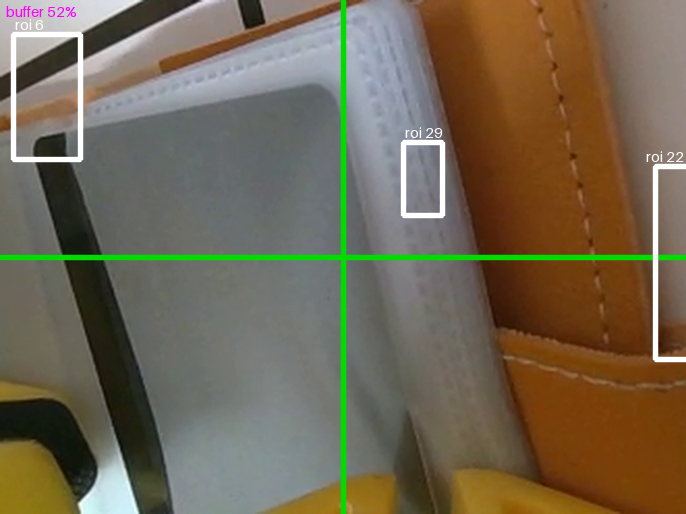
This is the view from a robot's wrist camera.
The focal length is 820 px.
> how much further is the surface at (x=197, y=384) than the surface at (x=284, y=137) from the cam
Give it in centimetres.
2.2
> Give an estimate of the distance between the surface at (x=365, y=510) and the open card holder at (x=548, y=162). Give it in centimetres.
3.8
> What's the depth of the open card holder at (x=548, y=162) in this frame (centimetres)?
7.9
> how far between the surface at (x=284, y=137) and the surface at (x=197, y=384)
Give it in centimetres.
3.9
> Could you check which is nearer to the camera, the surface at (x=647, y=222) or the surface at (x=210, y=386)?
surface at (x=647, y=222)
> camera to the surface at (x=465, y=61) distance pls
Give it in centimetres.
8.1
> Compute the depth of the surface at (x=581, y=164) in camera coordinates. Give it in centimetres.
7.7
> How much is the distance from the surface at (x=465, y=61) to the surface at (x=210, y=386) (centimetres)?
5.5
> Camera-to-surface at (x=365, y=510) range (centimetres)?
8.0
